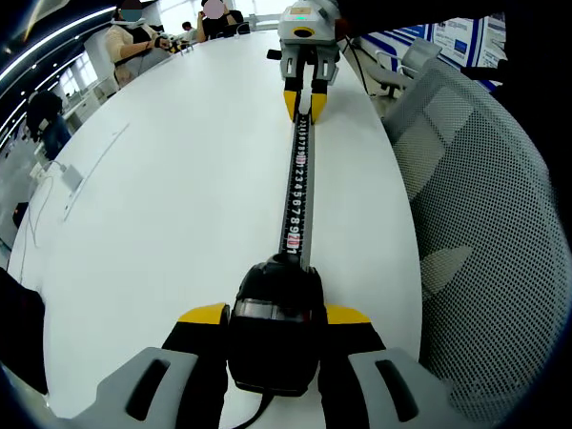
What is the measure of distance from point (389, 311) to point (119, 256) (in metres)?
0.304

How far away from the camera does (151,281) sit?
0.170m

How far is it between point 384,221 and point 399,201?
38 mm

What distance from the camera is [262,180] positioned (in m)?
0.233

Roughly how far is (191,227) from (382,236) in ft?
0.664

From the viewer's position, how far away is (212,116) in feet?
1.071

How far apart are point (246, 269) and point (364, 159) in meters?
0.197

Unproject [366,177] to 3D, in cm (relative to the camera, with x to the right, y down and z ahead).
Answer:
(9.8, -4.4, 22.9)

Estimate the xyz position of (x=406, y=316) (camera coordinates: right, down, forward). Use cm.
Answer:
(11.1, 9.4, 14.4)

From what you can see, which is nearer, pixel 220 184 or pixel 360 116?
pixel 220 184

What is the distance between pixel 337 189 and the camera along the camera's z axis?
221 millimetres

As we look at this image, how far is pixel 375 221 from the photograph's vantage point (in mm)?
197

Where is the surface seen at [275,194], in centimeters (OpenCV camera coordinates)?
(-1.1, -2.1, 22.1)

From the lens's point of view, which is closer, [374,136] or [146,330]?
[146,330]

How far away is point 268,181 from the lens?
232 millimetres

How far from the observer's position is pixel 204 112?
34.1cm

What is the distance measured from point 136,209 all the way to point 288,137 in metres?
0.237

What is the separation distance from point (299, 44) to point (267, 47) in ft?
2.199

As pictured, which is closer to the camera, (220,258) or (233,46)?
(220,258)

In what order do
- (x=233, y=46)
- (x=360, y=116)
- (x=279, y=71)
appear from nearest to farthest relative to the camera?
(x=360, y=116), (x=279, y=71), (x=233, y=46)

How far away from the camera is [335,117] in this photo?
0.982 ft

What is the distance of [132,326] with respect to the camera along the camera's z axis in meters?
0.142

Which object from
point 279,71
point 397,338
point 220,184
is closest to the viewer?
point 397,338
